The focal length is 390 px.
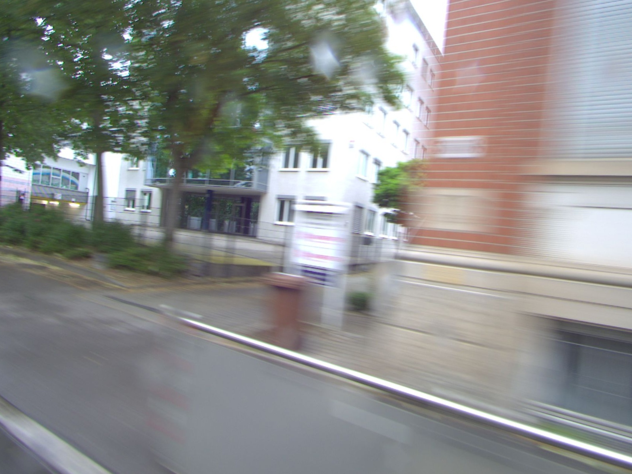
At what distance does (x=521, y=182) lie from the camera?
3477 mm

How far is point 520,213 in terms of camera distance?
347cm

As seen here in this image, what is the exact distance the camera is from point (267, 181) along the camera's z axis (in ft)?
82.9

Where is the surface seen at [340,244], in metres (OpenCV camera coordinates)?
(0.37, 0.11, 5.89)

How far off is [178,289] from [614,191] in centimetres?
768

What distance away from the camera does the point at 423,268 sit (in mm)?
3639

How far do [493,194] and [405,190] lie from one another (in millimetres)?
15857

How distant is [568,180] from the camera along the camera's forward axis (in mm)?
3341

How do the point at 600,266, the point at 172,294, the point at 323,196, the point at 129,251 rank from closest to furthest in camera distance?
the point at 600,266 < the point at 172,294 < the point at 129,251 < the point at 323,196

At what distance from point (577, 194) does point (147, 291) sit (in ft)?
24.1

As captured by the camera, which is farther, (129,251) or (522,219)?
(129,251)

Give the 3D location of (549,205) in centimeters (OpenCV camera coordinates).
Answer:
(205, -26, 345)

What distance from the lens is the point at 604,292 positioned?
9.95 feet

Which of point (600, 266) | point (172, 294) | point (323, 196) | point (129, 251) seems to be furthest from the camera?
point (323, 196)

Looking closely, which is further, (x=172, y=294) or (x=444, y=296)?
(x=172, y=294)

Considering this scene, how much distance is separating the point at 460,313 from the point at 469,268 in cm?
40

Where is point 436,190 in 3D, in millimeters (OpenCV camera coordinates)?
(1146, -427, 3734)

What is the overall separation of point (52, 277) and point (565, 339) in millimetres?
8998

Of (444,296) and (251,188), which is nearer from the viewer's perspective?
(444,296)

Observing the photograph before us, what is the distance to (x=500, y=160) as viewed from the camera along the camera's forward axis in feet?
11.4

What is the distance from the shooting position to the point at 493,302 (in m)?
3.29

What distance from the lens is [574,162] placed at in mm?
3292

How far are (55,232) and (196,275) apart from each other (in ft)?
13.3
